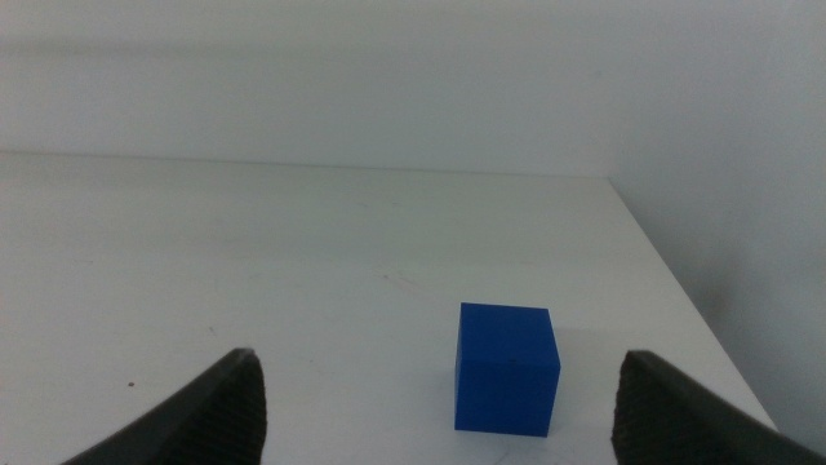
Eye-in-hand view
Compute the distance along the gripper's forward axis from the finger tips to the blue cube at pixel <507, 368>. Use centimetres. 15 cm
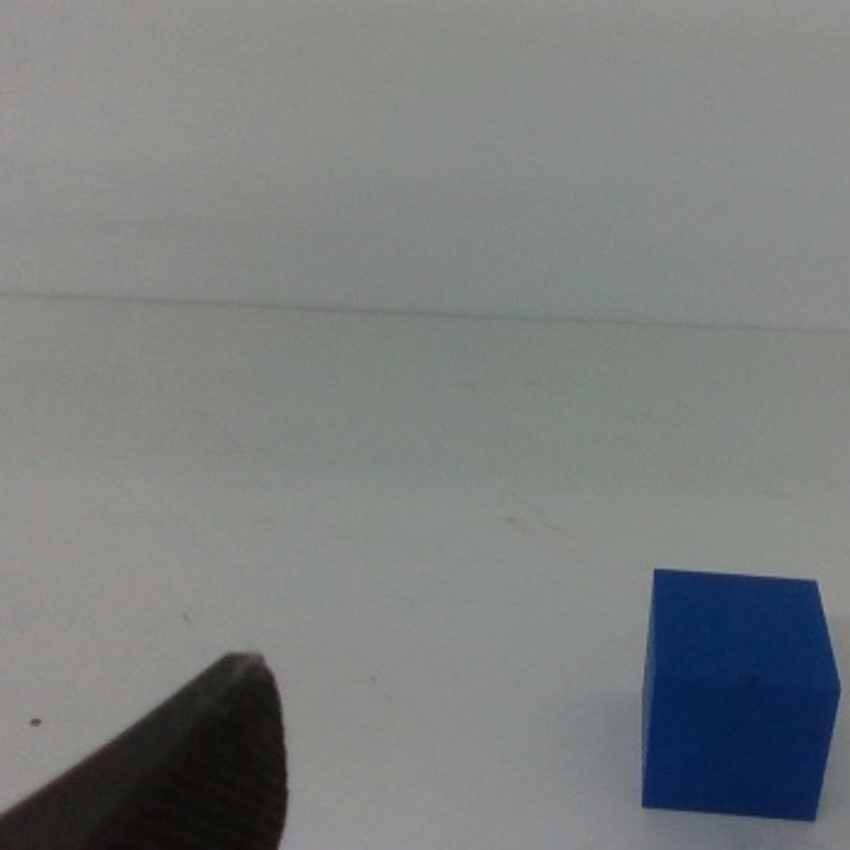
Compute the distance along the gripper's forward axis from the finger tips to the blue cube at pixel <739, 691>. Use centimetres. 15 cm
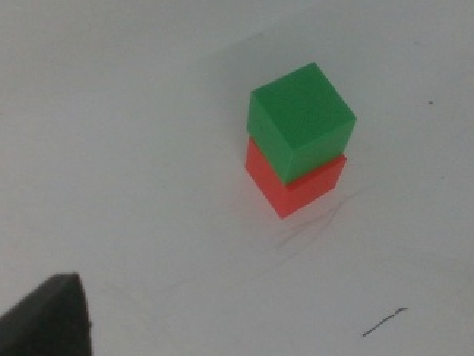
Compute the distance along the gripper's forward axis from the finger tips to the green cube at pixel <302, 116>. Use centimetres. 29 cm
